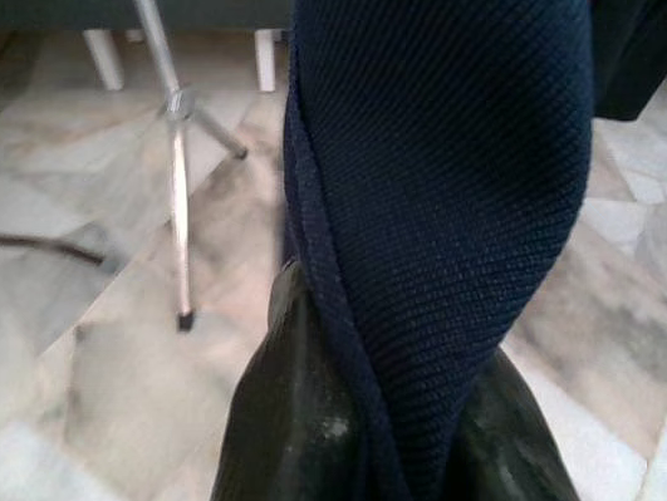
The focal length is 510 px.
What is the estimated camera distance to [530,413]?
61mm

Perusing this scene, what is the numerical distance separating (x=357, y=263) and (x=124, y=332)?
86.6 centimetres

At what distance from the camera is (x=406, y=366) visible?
57 millimetres

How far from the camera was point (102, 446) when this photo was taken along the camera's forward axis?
0.734m

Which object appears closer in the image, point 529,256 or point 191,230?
point 529,256

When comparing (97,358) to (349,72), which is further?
(97,358)

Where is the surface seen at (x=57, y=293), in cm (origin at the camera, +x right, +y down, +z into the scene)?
(-48.2, 7.5, 88.3)

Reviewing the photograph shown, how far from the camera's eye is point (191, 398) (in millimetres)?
781

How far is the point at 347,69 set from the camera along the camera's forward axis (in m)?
0.064

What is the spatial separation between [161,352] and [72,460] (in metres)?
0.192

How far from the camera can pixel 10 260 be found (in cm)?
92.1

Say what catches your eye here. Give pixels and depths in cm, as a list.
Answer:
- navy fabric (437,192): 6.0 cm

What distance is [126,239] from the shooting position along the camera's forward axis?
96.6 centimetres

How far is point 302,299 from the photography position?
65 mm

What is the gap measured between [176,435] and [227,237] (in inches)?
14.76

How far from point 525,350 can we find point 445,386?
0.863 meters

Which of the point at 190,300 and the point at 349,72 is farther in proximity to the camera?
the point at 190,300

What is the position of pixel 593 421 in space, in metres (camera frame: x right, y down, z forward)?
(0.400, 0.262, 0.782)
